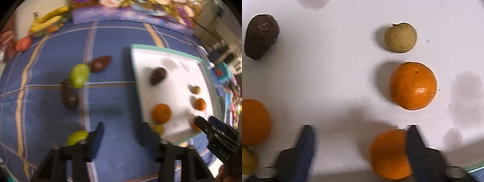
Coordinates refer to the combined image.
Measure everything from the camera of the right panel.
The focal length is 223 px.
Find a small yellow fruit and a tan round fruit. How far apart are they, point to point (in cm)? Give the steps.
Small yellow fruit: pixel (243, 158), depth ≈ 15.5 cm
Tan round fruit: pixel (400, 37), depth ≈ 17.0 cm
Offset in the image plane ≈ 15.9 cm
Depth offset = 17.0 − 15.5 = 1.5 cm
Distance = √(offset in the image plane² + depth offset²) = √(15.9² + 1.5²) = 16.0 cm
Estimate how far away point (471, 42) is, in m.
0.183
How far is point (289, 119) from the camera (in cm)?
18.2
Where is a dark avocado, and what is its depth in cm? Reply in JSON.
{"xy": [261, 40], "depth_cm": 18.8}
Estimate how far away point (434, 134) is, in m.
0.162
